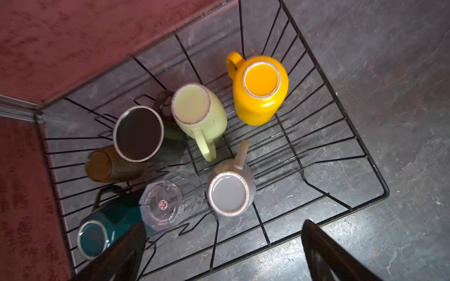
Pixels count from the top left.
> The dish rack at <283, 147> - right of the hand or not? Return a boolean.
true
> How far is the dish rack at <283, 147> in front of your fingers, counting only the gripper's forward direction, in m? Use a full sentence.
The approach depth from the fingertips to the dish rack at <283, 147> is about 0.221 meters.
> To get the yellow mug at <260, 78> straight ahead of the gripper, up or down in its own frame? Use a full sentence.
For pointing at the yellow mug at <260, 78>, the required vertical shift in the tool frame is up.
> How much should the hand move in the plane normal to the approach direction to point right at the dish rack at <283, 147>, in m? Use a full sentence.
To center the dish rack at <283, 147> on the tool axis, the gripper moves 0.125 meters to the right and 0.074 meters down.
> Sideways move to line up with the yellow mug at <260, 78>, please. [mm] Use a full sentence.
With respect to the gripper tips, the lateral displacement of the yellow mug at <260, 78> is 52 millimeters to the right.
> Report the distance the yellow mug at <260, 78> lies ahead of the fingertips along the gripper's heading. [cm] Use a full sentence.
The fingertips would come level with the yellow mug at <260, 78> after a forward move of 17.0 centimeters.
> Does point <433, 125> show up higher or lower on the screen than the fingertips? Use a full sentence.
Point <433, 125> is higher in the picture.
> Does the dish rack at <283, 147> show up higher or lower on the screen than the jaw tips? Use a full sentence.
In the picture, the dish rack at <283, 147> appears higher than the jaw tips.
